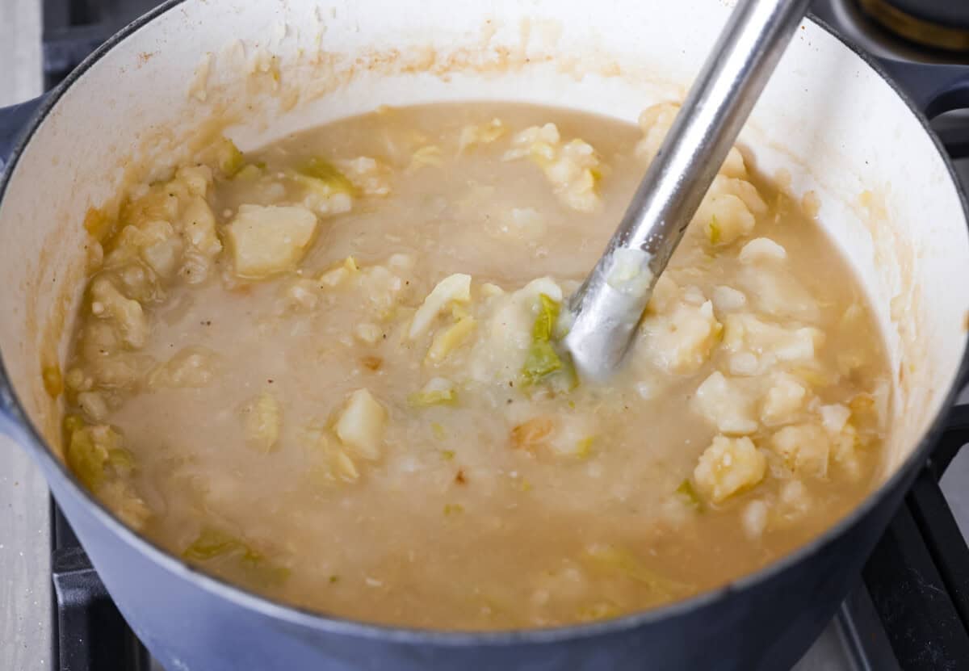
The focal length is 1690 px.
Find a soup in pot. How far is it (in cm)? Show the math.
Pixel: (454, 376)
Edge pixels: (76, 347), (883, 400)
Span in pixels = √((883 − 76)² + (400 − 347)²) = 809 px
Real span ≈ 23.8 cm
Depth = focal length × real span ÷ span in pixels = 1690 × 23.8 ÷ 809 = 49.7 cm
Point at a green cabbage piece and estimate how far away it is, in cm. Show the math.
Pixel: (325, 177)
Edge pixels: (299, 167), (355, 189)
Span in pixels = √((355 − 299)² + (189 − 167)²) = 60 px
Real span ≈ 2.0 cm
Depth = focal length × real span ÷ span in pixels = 1690 × 2.0 ÷ 60 = 56.3 cm
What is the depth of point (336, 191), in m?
0.55
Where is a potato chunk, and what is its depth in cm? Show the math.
Pixel: (769, 341)
Edge pixels: (723, 334), (817, 349)
Span in pixels = √((817 − 723)² + (349 − 334)²) = 95 px
Real span ≈ 2.8 cm
Depth = focal length × real span ÷ span in pixels = 1690 × 2.8 ÷ 95 = 49.8 cm
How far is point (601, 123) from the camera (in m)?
0.59
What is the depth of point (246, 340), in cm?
50.8
